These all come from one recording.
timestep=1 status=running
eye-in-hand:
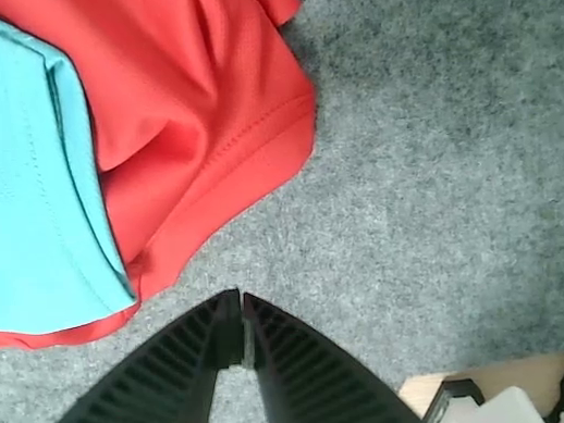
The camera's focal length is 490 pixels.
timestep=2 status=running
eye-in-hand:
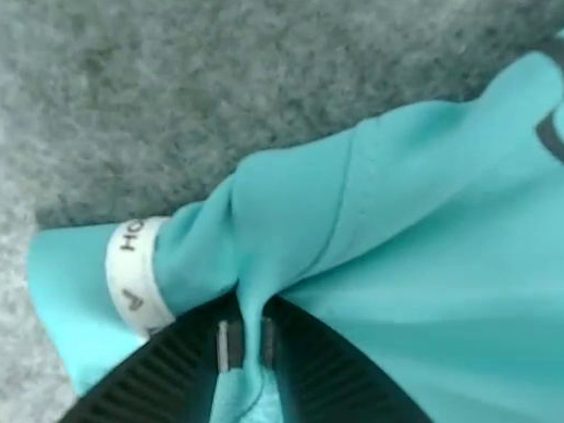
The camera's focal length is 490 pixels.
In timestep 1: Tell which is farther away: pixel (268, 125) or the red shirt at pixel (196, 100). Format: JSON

{"answer": "pixel (268, 125)"}

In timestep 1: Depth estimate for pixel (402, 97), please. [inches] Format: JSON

{"answer_in": 7.9}

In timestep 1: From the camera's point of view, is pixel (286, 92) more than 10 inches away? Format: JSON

{"answer": false}

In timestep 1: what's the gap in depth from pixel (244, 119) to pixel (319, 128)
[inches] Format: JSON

{"answer_in": 1.5}

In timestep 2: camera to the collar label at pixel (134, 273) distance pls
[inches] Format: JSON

{"answer_in": 4.0}

